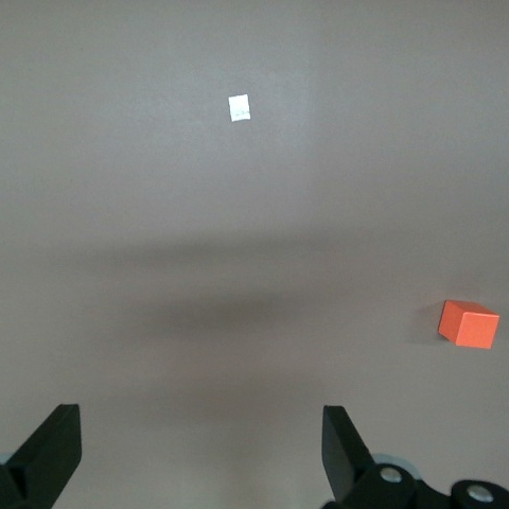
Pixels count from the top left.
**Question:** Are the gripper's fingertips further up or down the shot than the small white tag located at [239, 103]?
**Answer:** down

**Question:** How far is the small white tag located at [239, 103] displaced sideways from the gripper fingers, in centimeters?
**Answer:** 2.2 cm right

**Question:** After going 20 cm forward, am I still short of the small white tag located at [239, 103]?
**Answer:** yes

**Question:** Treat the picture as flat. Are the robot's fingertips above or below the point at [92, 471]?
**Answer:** above

